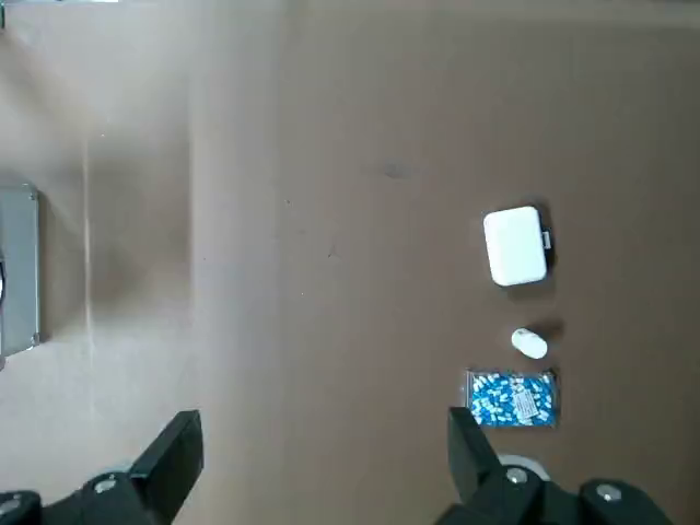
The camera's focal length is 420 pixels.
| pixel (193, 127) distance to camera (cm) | 63.6 |
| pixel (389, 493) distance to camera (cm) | 66.3 |
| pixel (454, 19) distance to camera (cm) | 62.5 |
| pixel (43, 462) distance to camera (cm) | 66.7 |
